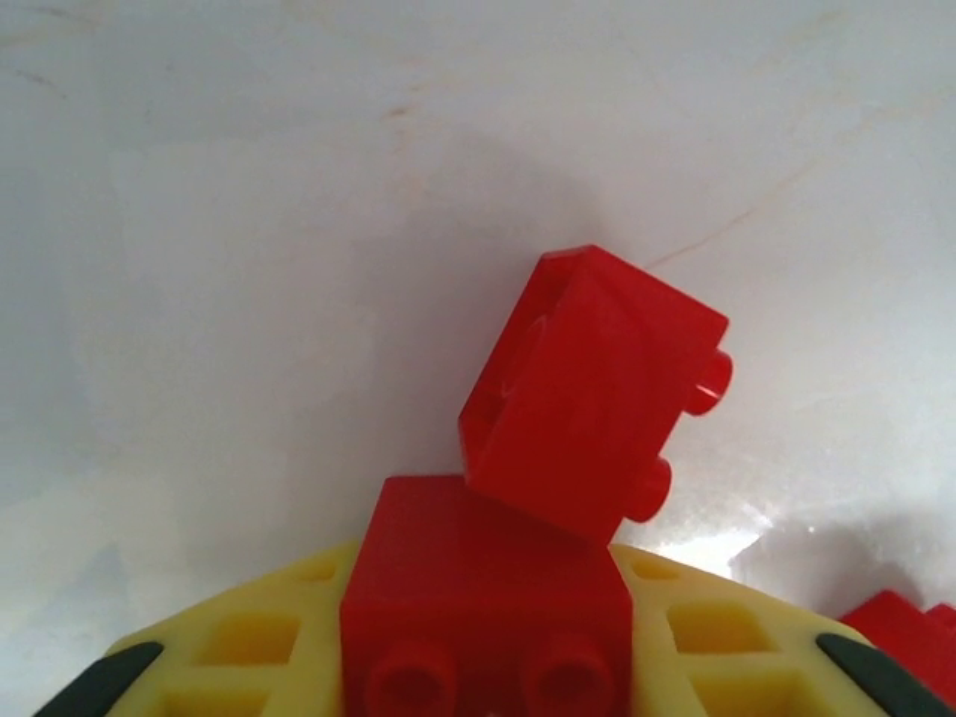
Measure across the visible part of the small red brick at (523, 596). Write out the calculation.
True span ≈ 3.0 cm
Edge pixels: (344, 596), (629, 596)
Span in the image = 629 − 344 = 285 px
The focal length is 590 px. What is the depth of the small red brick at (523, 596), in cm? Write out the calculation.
Distance = focal length × true span / span in the image = 590 × 3.0 / 285 = 6.2 cm
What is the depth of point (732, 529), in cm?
10.6
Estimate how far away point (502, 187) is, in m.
0.095
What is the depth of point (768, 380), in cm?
10.3
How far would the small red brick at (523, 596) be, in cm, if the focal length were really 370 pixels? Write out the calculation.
Distance = focal length × true span / span in the image = 370 × 3.0 / 285 = 3.9 cm
